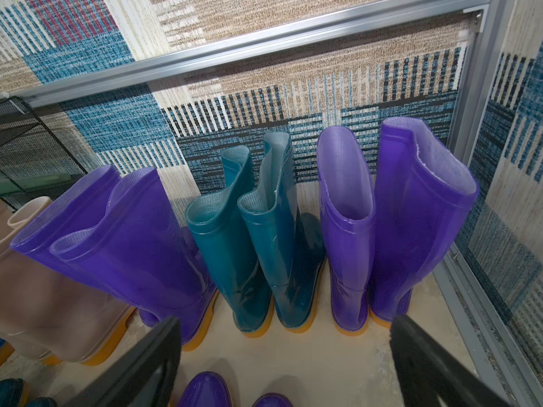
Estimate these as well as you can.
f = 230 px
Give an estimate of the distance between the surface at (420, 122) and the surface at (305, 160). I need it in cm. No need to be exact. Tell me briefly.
Best guess: 26 centimeters.
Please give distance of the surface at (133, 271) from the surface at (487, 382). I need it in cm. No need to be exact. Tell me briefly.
48 centimeters
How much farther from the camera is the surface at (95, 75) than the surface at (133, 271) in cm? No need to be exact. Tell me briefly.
Around 12 centimeters deeper.
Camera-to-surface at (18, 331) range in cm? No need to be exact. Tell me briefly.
35 centimeters, roughly.
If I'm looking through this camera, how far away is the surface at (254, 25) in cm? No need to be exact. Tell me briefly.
About 37 centimeters.
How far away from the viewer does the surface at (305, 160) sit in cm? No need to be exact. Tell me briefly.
Somewhere near 50 centimeters.
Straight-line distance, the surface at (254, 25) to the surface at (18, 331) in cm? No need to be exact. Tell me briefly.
55 centimeters
